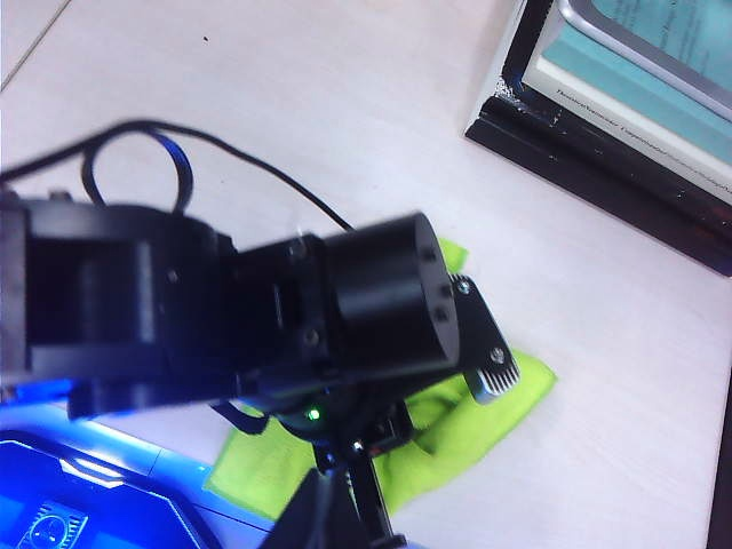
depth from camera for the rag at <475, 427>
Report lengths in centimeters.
35 cm.
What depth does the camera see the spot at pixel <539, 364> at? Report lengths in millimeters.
375 mm.
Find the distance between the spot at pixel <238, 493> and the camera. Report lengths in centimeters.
34 cm.
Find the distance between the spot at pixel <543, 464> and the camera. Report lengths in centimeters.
41 cm.
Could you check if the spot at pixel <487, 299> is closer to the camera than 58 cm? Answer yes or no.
Yes.
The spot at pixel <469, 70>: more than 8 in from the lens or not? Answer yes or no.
Yes.
